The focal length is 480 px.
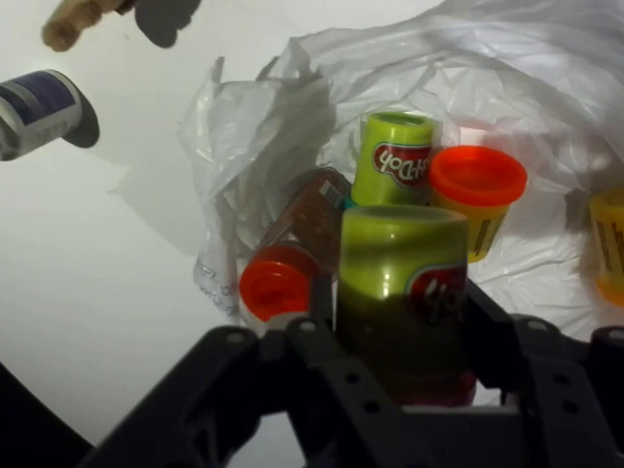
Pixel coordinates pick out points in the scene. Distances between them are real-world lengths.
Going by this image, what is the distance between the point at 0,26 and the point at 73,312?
0.279 metres

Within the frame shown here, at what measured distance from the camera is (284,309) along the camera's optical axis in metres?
0.246

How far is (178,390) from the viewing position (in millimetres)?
98

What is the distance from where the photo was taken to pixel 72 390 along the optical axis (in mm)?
581

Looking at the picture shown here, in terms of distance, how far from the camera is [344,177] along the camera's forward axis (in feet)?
1.007

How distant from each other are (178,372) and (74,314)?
45.1 cm

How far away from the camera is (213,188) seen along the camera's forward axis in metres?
0.228

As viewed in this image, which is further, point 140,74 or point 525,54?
point 140,74

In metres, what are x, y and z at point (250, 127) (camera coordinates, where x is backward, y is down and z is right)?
(-0.218, -0.049, -0.028)

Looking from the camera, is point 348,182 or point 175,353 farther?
point 175,353

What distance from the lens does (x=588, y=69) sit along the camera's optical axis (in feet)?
0.631

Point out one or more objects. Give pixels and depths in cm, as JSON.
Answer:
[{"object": "lime-green tub", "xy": [400, 250], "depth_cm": 13.5}, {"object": "orange lid", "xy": [478, 175], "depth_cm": 25.7}]

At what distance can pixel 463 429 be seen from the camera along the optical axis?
92 millimetres

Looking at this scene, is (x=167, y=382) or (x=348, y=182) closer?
(x=167, y=382)

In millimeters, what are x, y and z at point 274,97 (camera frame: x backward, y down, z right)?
(-210, -60, -17)

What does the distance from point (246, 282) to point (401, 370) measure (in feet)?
0.404

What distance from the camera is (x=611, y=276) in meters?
0.262

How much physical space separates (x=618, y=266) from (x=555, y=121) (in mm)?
84
